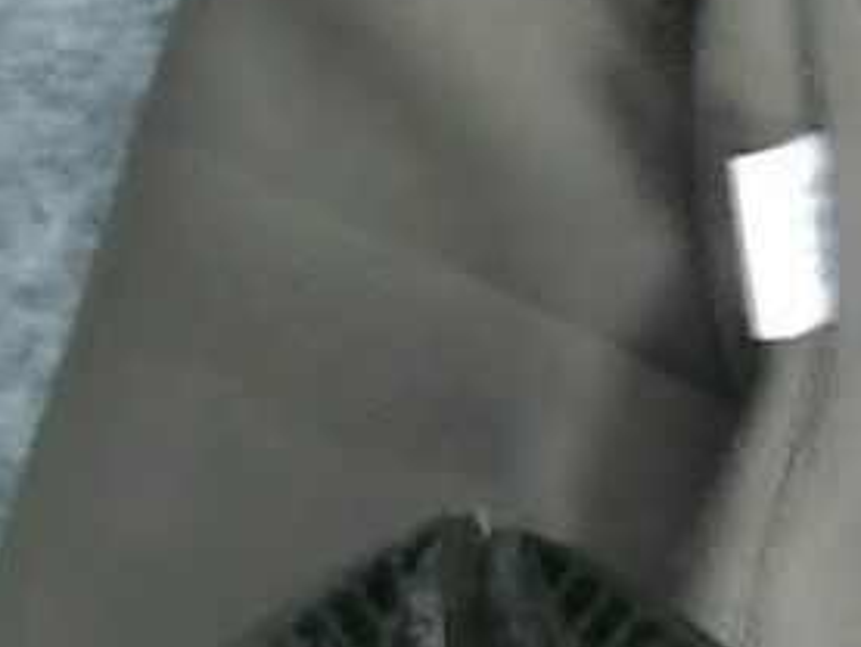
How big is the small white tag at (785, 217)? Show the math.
Physical size ~ 1.9 cm
Edge pixels: (777, 147), (800, 333)
Size in pixels = sqrt((800 - 777)**2 + (333 - 147)**2) = 187 px
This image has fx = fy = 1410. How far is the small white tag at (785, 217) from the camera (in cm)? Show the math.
Distance = focal length * physical size / size in pixels = 1410 * 1.9 / 187 = 14.3 cm
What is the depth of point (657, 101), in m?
0.15
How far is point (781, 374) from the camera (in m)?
0.14
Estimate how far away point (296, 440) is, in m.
0.14
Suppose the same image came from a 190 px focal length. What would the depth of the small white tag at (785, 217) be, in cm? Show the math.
Distance = focal length * physical size / size in pixels = 190 * 1.9 / 187 = 1.9 cm
